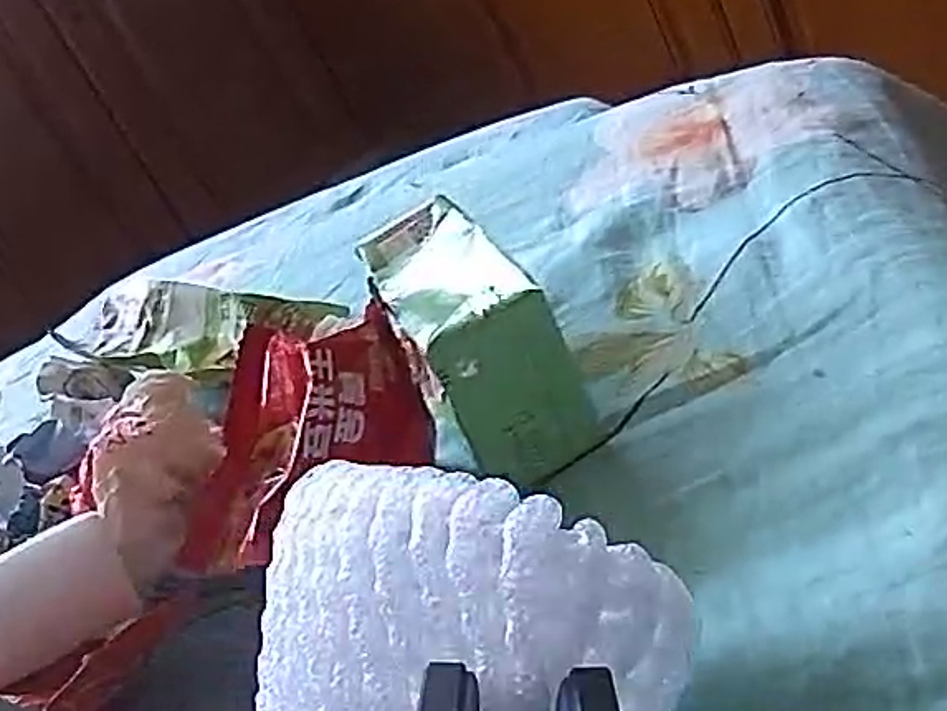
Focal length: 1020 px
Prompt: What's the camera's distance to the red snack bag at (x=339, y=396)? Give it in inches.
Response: 9.6 inches

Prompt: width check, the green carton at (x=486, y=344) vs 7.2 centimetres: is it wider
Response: nope

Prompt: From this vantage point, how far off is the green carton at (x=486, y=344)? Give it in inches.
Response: 9.4 inches

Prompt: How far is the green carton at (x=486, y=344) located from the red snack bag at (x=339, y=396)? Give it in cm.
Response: 3.8 centimetres

